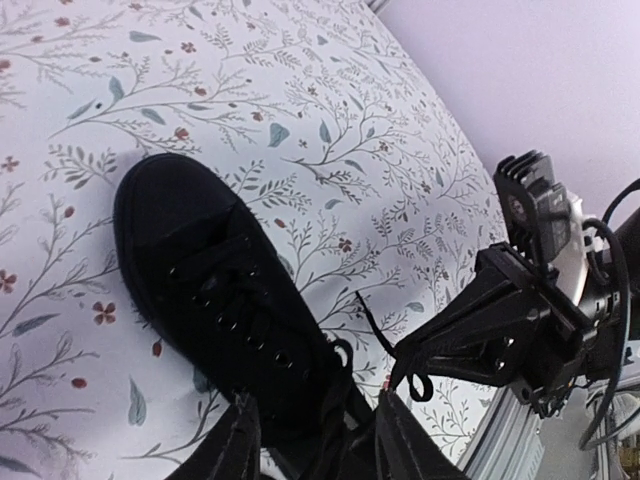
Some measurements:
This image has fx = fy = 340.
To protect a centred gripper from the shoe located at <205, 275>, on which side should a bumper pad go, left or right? Left.
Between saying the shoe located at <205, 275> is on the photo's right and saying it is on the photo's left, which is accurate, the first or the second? The second.
